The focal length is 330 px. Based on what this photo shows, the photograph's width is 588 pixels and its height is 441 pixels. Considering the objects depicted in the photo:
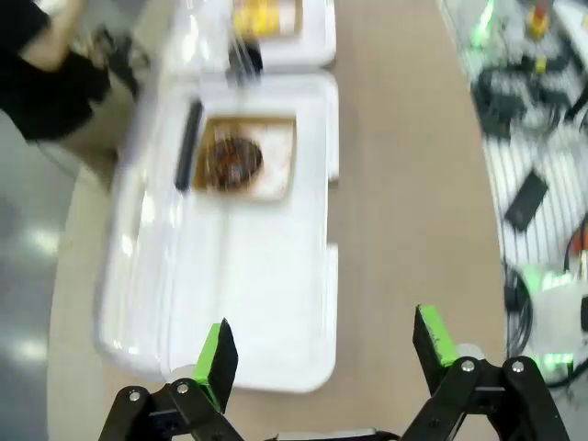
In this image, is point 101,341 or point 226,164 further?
point 226,164

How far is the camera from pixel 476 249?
0.428 m

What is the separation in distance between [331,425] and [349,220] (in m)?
0.282

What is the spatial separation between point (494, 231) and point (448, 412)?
1.462 feet

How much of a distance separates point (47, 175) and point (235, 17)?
1733 mm

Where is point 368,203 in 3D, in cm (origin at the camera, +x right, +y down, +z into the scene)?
(10.8, -3.0, 46.3)

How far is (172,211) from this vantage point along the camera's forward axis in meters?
0.293

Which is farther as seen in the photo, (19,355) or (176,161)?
(19,355)

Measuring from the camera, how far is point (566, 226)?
551 mm

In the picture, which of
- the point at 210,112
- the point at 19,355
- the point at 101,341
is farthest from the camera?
the point at 19,355

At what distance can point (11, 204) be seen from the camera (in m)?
1.598

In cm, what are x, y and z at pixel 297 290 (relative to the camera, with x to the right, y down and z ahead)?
(0.5, 8.6, 42.8)

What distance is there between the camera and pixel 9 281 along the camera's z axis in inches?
56.41

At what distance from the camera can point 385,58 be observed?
1.757 feet

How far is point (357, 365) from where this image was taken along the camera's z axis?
0.399 meters

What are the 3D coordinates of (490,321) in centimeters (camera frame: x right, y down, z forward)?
(27.6, 13.5, 39.6)

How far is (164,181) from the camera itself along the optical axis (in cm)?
30.6

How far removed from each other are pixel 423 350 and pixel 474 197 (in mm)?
409

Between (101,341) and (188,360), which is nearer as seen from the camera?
(101,341)

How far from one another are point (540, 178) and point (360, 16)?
1.683ft

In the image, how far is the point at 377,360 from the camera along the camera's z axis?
1.308 feet

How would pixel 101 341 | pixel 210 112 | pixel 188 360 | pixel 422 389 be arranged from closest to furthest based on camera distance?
pixel 101 341 < pixel 422 389 < pixel 188 360 < pixel 210 112

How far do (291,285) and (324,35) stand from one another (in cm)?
44.6
